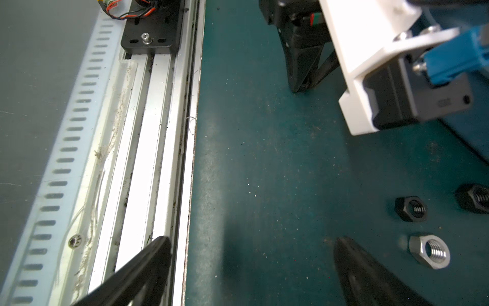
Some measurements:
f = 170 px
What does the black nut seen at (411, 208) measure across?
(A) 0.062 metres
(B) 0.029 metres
B
